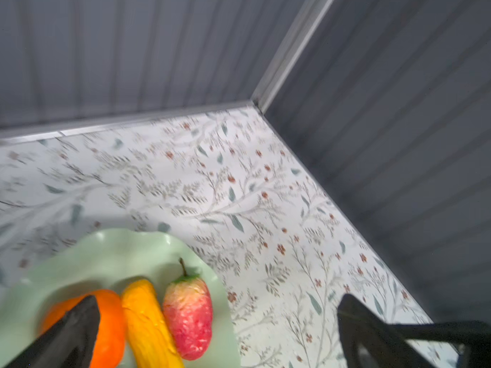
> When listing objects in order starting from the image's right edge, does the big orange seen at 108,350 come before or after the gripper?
After
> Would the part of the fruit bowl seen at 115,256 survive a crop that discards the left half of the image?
No
